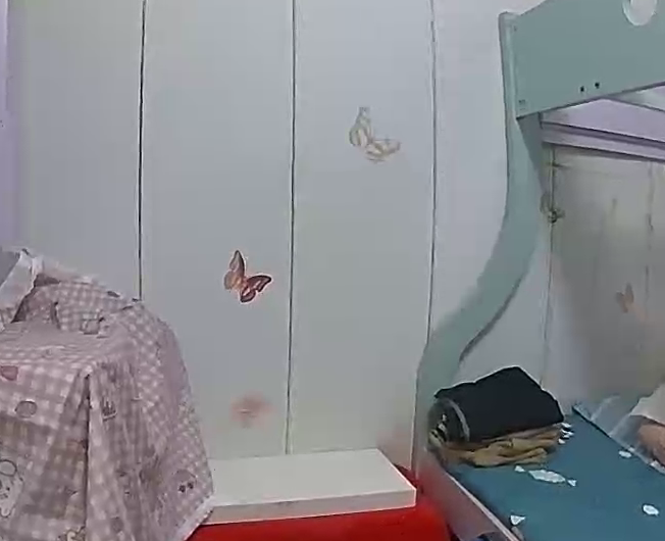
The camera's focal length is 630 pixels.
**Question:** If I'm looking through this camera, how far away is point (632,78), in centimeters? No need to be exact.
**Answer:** That's 125 cm.

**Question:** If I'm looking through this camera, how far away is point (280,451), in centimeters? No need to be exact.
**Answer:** I'd estimate 174 cm.

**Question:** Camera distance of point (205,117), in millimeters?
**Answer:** Point (205,117) sits about 1625 mm away.

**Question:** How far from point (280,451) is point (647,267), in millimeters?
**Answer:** About 1356 mm apart.

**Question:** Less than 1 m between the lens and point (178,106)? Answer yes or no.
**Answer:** no

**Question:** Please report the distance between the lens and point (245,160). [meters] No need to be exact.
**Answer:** Roughly 1.66 m.

